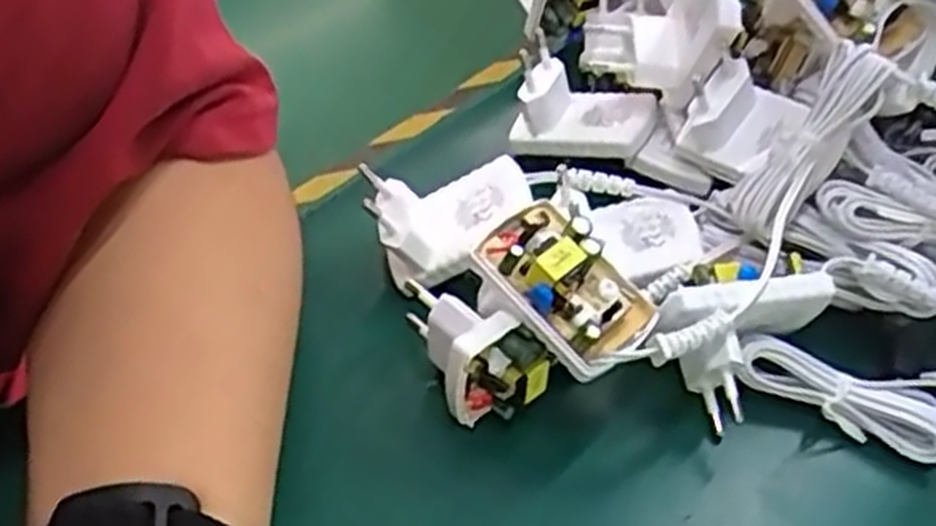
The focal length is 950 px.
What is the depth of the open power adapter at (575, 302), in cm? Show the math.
Opposite edges: (497, 225), (620, 362)
Real span ≈ 6.1 cm
Apparent span = √((620 - 497)² + (362 - 225)²) = 184 px
Depth = focal length · real span / apparent span = 950 · 6.1 / 184 = 31.5 cm
